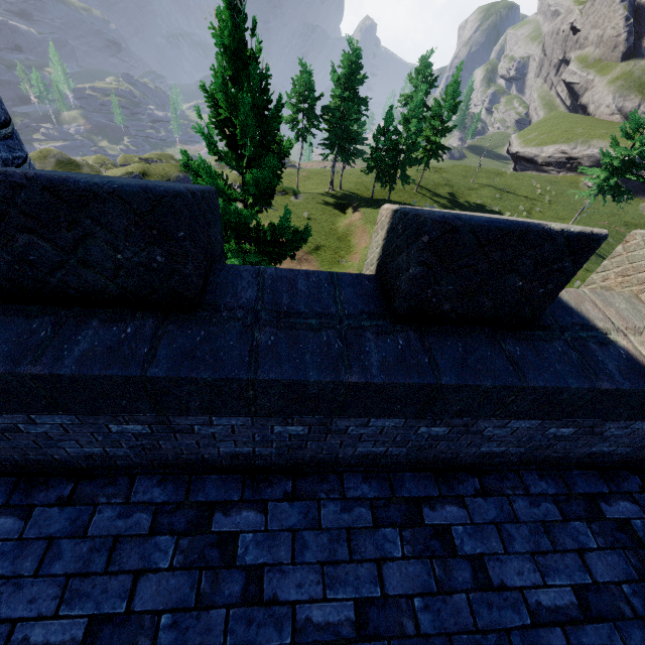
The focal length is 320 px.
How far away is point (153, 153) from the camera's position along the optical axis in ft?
194

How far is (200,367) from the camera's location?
7.34ft

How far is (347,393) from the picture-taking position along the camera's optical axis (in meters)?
2.45

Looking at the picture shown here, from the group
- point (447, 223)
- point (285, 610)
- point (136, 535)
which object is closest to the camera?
point (447, 223)

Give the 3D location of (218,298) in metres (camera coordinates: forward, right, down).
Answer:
(2.73, -0.88, -0.20)

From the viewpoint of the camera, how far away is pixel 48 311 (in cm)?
241

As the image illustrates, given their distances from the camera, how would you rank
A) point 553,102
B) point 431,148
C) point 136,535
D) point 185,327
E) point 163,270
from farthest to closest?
1. point 553,102
2. point 431,148
3. point 136,535
4. point 185,327
5. point 163,270

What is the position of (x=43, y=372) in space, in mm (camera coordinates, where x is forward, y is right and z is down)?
(2072, -1791, 321)

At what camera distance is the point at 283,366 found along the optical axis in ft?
7.66

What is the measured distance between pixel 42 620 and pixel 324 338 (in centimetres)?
306

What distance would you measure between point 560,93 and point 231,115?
100 m

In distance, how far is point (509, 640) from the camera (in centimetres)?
274

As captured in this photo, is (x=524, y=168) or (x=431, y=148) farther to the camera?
(x=524, y=168)

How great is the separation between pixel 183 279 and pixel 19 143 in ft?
12.3

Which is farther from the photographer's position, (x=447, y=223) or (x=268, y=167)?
(x=268, y=167)

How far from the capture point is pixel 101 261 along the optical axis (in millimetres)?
2225

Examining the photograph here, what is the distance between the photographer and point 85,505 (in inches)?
119

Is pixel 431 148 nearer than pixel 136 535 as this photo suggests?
No

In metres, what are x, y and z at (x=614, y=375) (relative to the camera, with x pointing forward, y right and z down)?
(2.70, 2.44, 0.44)

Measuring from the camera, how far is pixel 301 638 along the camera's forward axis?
2592mm

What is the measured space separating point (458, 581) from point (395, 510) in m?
0.76

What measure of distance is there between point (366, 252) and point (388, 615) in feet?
86.4

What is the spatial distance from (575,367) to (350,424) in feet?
6.43
